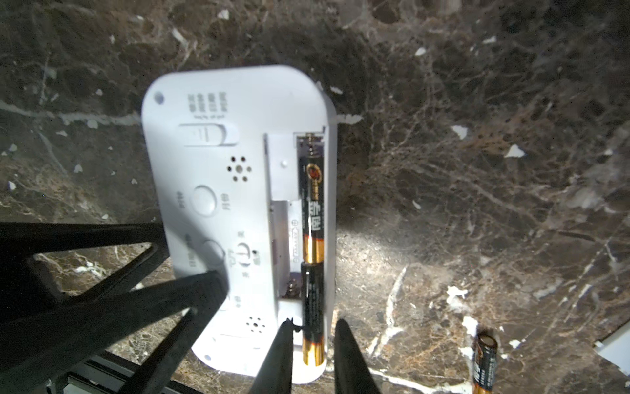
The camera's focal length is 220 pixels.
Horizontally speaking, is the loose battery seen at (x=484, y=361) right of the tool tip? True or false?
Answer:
true
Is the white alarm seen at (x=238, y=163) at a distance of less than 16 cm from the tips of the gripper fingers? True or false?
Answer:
true
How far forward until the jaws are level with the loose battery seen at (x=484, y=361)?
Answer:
1.8 cm
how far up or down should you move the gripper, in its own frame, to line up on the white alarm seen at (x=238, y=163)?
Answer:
up by 6.2 cm
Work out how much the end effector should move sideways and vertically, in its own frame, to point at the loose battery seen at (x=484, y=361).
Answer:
right by 10.4 cm and down by 5.2 cm
